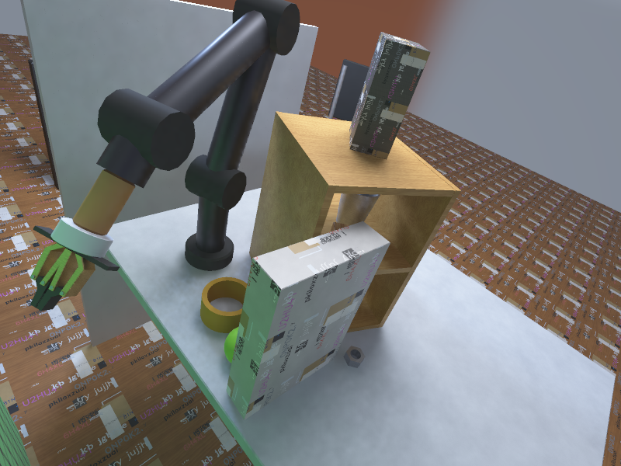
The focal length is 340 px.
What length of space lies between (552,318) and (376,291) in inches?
69.67

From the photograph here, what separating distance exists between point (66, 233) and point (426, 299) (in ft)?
2.400

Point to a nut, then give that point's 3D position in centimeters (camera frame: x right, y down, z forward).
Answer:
(351, 359), at (7.4, 22.9, 62.3)

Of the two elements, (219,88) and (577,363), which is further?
(577,363)

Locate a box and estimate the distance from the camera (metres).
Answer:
(386, 94), 0.503 metres

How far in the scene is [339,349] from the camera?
0.653 m

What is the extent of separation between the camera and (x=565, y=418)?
25.86 inches

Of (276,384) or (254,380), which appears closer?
(254,380)

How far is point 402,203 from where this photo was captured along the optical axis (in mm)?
642

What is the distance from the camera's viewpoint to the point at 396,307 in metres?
0.784

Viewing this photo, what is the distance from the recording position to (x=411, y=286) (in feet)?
2.811

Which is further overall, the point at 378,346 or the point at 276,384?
the point at 378,346

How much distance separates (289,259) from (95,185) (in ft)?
0.848

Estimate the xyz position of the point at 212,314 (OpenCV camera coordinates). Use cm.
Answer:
(-17.1, 14.2, 59.7)

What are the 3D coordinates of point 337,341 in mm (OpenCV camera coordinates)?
(45, 183, 579)

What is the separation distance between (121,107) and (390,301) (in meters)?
0.551

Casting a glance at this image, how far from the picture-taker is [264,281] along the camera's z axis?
1.213 feet

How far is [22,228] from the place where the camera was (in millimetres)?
1507

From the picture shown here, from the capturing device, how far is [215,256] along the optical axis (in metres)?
0.720
